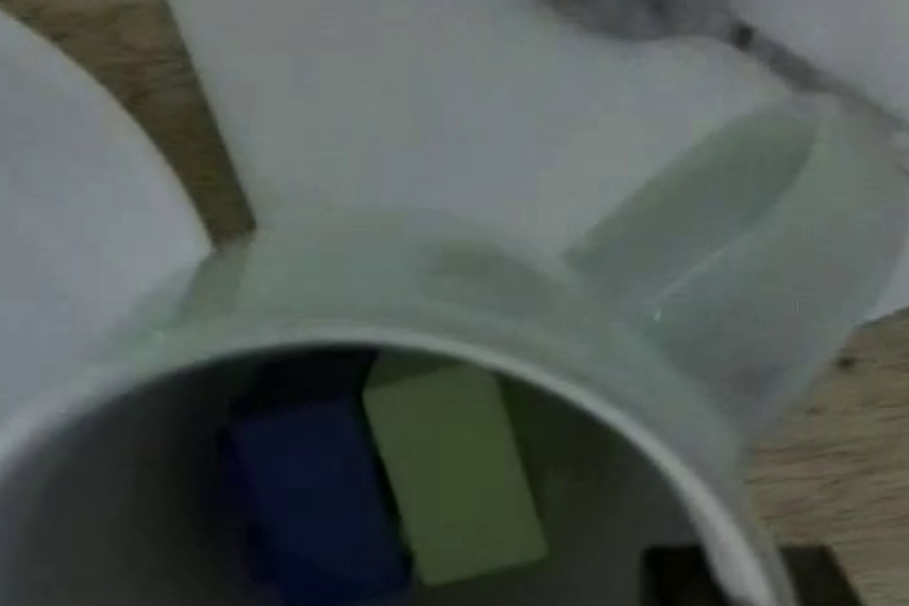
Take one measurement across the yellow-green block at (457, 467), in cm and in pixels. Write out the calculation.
Actual span: about 1.9 cm
Endpoints: (391, 487), (518, 449)
Span in the image = sqrt((518 - 391)^2 + (487 - 449)^2) = 133 px
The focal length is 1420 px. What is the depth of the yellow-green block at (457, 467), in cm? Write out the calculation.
Depth = focal length * actual span / span in the image = 1420 * 1.9 / 133 = 20.3 cm
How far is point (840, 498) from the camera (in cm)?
34.6
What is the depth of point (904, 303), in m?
0.326
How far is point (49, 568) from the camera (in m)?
0.178
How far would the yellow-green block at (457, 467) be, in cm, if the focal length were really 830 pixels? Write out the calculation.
Depth = focal length * actual span / span in the image = 830 * 1.9 / 133 = 11.9 cm
